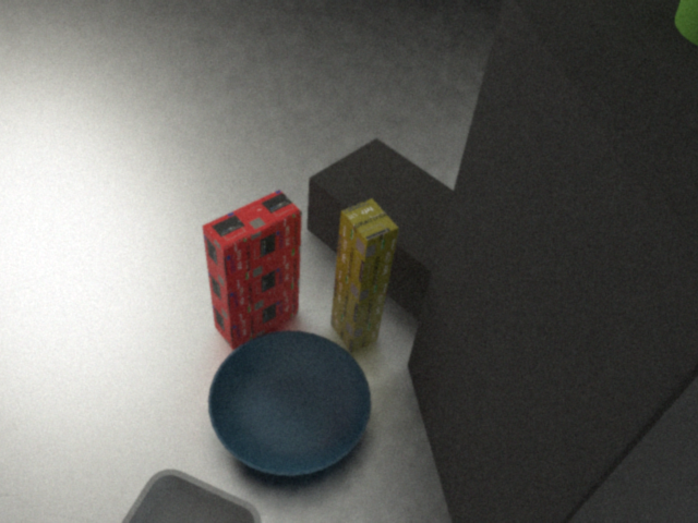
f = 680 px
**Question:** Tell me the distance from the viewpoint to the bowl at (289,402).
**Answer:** 718 millimeters

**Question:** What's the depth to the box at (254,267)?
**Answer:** 682 millimeters

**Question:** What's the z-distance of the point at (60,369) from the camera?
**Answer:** 725 millimeters

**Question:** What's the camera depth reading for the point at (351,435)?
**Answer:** 680 millimeters

